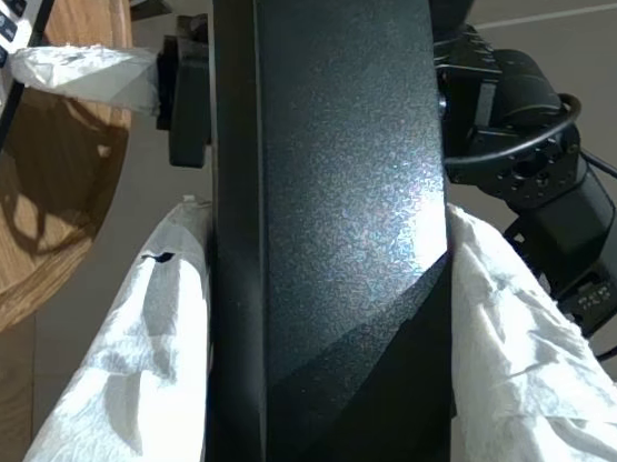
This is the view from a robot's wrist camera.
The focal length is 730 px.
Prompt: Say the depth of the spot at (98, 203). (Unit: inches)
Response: 19.4 in

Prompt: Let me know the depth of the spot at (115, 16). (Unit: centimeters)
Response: 53.8 cm

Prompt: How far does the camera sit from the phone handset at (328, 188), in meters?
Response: 0.101 m

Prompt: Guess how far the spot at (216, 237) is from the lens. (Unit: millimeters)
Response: 101 mm

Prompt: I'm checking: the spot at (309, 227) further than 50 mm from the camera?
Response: yes

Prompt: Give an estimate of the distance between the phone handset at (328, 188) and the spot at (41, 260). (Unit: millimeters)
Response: 377 mm

